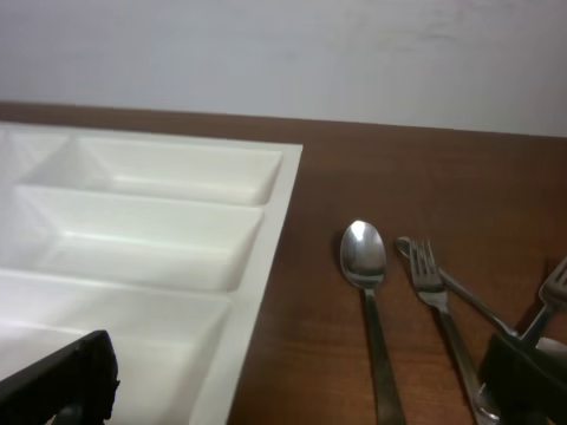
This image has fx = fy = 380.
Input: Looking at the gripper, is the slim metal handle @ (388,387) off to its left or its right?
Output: Right.
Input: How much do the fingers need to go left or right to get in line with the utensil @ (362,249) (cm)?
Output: 5.3 cm to the right.
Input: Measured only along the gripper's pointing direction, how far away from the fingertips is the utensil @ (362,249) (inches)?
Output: 8.6 in.
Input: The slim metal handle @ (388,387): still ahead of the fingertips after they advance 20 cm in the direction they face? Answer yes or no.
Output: No.
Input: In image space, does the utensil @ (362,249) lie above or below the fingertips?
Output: Above.
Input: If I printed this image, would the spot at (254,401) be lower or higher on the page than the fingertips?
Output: Lower.
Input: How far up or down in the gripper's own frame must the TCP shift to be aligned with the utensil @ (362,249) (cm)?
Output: 9.8 cm down.
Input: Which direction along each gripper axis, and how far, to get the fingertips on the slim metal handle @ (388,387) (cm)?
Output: 5.9 cm to the right, 14.2 cm down, 11.2 cm forward.
